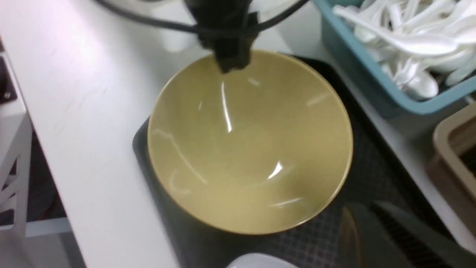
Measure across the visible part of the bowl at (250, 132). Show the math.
Actual size: about 21.6 cm
Edge pixels: (150, 156), (351, 130)
Apparent size = sqrt((351 - 150)^2 + (156 - 130)^2) = 203 px
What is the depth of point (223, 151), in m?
0.420
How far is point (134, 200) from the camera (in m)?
0.411
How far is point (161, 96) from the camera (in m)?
0.368
